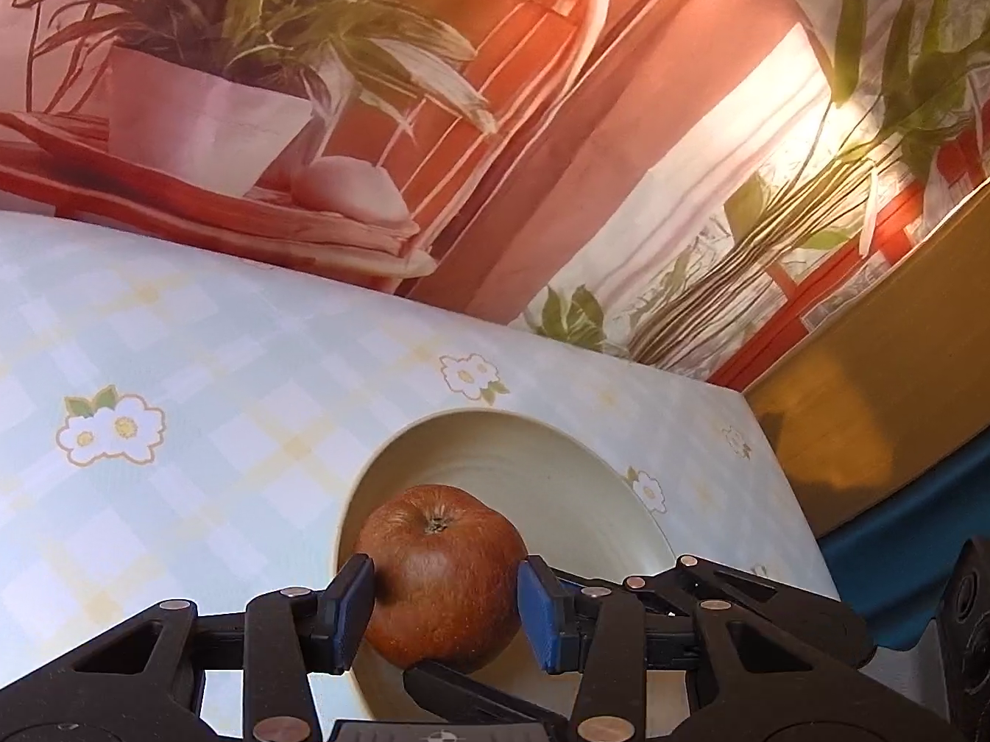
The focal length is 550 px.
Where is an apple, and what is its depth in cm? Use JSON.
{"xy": [444, 553], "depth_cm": 14.8}
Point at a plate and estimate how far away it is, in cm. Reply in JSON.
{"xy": [574, 513], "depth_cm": 28.7}
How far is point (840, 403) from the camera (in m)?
0.62
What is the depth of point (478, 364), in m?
0.33
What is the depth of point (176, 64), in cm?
24.7
